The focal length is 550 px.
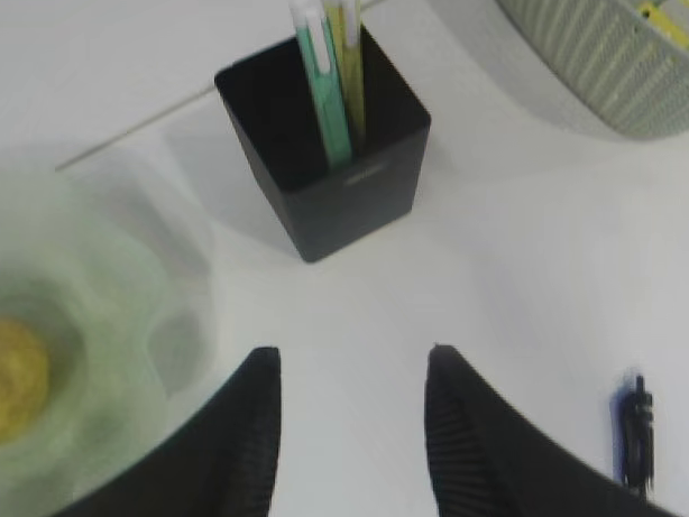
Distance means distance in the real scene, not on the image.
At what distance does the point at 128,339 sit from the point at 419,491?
0.176 metres

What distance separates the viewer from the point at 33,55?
15.06 inches

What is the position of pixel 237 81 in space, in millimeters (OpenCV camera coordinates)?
(-49, -81, 249)

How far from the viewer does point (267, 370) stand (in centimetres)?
10.5

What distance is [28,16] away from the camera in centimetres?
39.4

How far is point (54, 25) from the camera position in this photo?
390mm

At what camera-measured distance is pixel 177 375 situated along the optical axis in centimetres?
31.0

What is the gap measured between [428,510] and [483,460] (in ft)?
0.749

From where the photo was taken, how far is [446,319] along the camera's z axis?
12.36 inches

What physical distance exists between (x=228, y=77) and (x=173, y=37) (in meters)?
0.166

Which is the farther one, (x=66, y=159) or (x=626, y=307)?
(x=66, y=159)

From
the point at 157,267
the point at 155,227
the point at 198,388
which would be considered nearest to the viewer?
the point at 157,267

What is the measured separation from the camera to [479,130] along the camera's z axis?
352 mm

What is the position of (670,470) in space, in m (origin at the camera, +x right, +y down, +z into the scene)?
(0.165, 0.107, 0.285)

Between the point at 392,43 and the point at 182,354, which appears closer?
the point at 182,354

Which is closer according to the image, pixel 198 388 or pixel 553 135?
pixel 198 388

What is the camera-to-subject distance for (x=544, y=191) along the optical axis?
33.7cm

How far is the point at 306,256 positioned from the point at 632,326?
0.184 meters

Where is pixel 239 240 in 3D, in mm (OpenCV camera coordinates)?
(-64, -11, 334)

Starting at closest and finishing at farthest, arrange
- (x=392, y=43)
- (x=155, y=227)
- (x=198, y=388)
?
(x=198, y=388)
(x=155, y=227)
(x=392, y=43)

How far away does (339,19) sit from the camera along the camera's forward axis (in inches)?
9.60

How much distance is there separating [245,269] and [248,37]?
0.170 metres

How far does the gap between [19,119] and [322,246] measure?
9.02 inches
